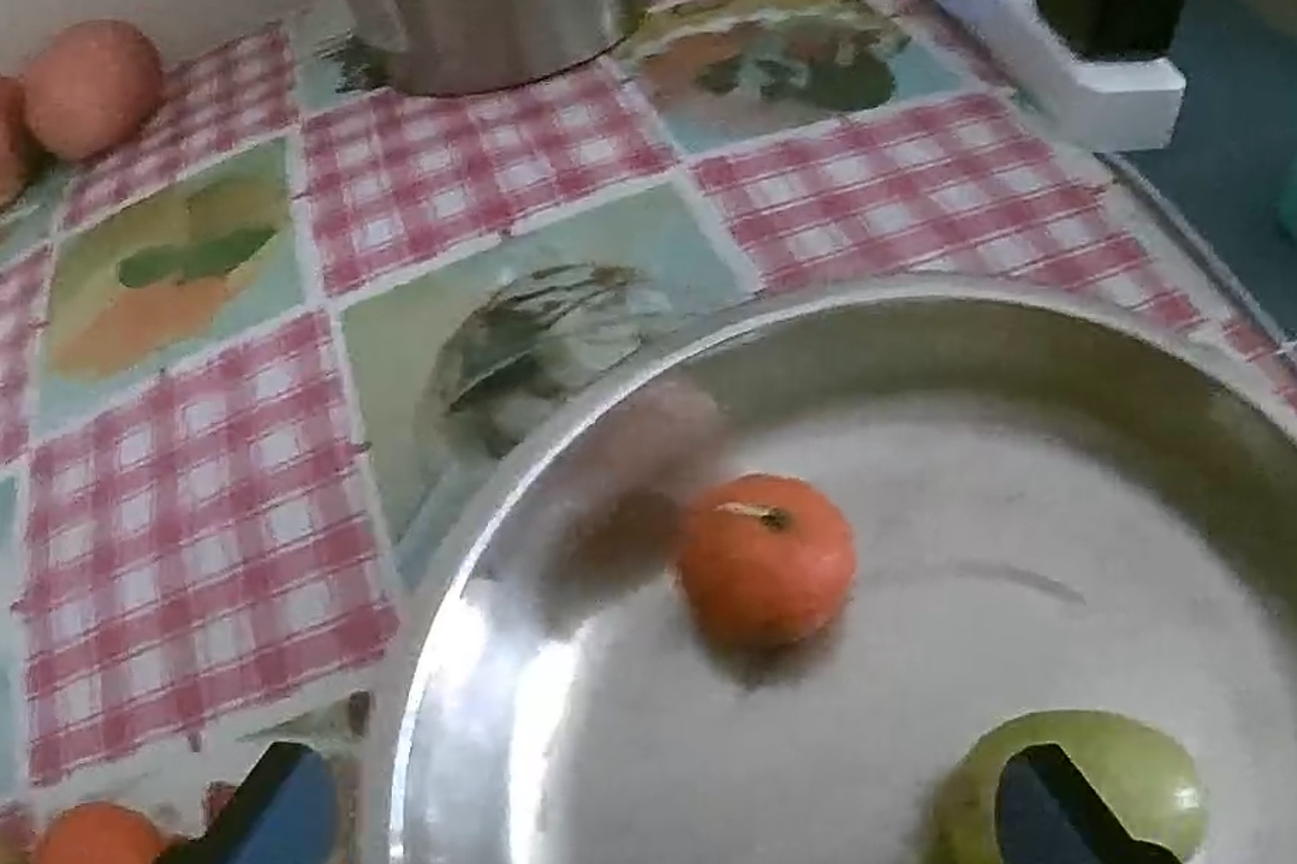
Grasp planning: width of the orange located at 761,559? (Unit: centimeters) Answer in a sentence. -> The real width of the orange located at 761,559 is roughly 3.6 centimeters.
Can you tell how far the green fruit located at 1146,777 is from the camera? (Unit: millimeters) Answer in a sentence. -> The depth of the green fruit located at 1146,777 is 131 millimeters.
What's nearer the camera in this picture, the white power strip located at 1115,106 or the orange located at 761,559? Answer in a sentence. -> Of the white power strip located at 1115,106 and the orange located at 761,559, the shallower in depth is the orange.
